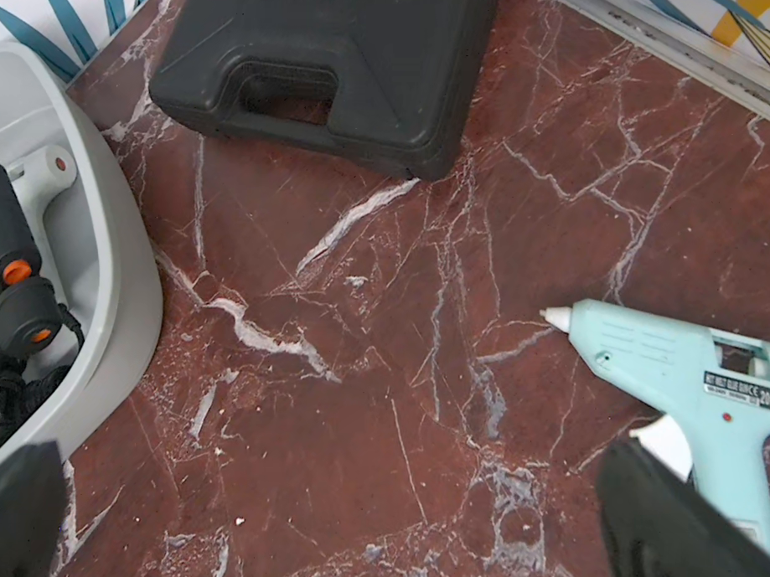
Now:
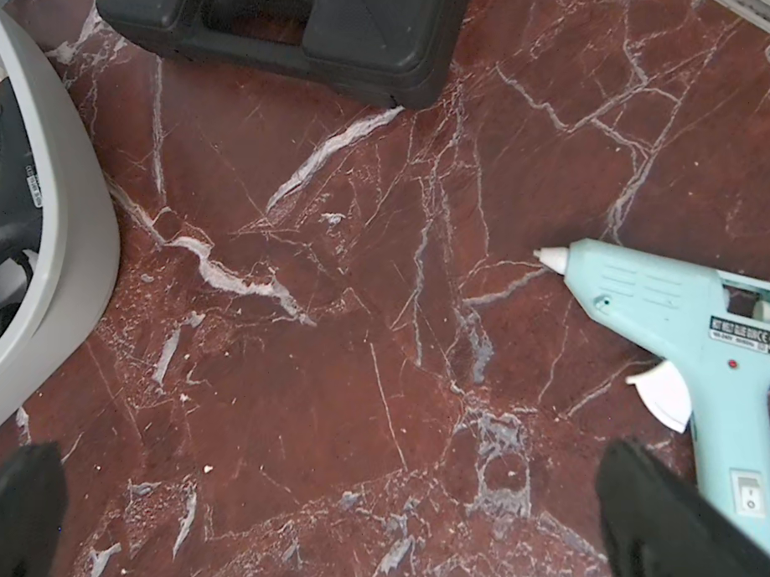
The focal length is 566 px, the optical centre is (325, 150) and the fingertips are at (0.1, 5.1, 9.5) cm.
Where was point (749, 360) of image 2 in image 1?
[742, 413]
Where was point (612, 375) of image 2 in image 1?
[618, 431]
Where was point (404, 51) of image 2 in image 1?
[416, 130]
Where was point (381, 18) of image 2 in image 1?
[396, 100]
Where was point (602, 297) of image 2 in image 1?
[603, 353]
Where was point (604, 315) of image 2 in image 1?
[606, 370]
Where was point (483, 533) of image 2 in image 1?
out of view
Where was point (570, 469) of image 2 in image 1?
[582, 523]
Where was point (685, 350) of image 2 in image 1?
[682, 404]
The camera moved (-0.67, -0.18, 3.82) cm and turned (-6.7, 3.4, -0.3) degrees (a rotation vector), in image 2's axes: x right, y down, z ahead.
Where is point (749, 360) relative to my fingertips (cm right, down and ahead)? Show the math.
Same point in image 1: (742, 413)
Lens distortion: small
Corrected for the turn = (742, 413) rotated by (6.7, -3.4, 0.3) degrees = (674, 330)
Disparity in x = 674 - 749 = -75 px
Pixels from centre = 674 - 325 = 349 px
Depth = (focal length × move right - pixels from centre × move ahead) / disparity = (566 × (-0.67) - 349 × 3.82) / (-75) = (-379.22 - 1333.18) / (-75) = -1712.4 / (-75) = 22.8 cm
Right of the camera ≈ 17.2 cm
Down from the camera ≈ 7.9 cm
From the fingertips = (right, down, depth) - fingertips = (17.2, 7.9, 22.8) - (0.1, 5.1, 9.5) = (17.1, 2.8, 13.3) cm
Between the fingers? no
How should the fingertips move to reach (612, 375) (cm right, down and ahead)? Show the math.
Same point in image 1: (618, 431)
Lens distortion: small
Corrected for the turn = (618, 431) rotated by (6.7, -3.4, 0.3) degrees = (563, 348)
Disparity in x = 563 - 612 = -49 px
Pixels from centre = 563 - 325 = 238 px
Depth = (focal length × move right - pixels from centre × move ahead) / disparity = (566 × (-0.67) - 238 × 3.82) / (-49) = (-379.22 - 909.16) / (-49) = -1288.38 / (-49) = 26.3 cm
Right of the camera ≈ 13.4 cm
Down from the camera ≈ 9.8 cm
From the fingertips = (right, down, depth) - fingertips = (13.4, 9.8, 26.3) - (0.1, 5.1, 9.5) = (13.3, 4.7, 16.8) cm
Between the fingers? no
